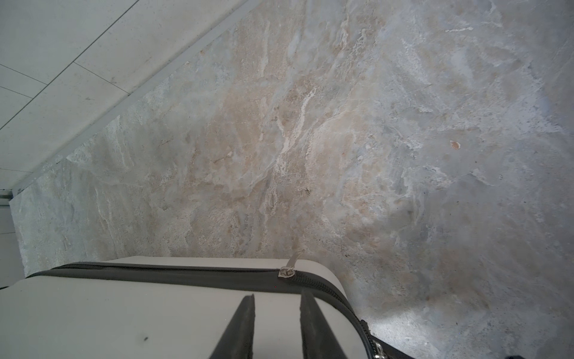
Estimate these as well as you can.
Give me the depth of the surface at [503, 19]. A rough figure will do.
23 cm
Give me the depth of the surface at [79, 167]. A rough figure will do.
36 cm
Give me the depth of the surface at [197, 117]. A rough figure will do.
31 cm
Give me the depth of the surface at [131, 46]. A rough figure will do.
33 cm
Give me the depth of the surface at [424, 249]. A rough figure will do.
24 cm
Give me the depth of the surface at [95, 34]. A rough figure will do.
30 cm
